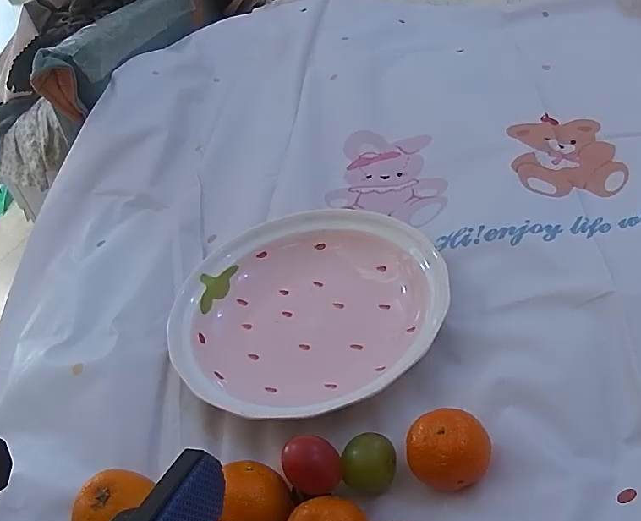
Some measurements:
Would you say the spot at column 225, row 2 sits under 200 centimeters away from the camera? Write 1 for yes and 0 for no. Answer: 1
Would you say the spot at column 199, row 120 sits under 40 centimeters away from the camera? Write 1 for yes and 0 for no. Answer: 0
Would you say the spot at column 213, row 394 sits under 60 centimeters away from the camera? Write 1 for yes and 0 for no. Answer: 1
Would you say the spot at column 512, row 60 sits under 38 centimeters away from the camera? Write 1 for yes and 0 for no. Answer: 0
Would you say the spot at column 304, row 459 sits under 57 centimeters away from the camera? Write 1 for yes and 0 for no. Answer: 1
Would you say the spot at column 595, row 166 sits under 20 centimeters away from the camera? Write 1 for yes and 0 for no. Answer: 0
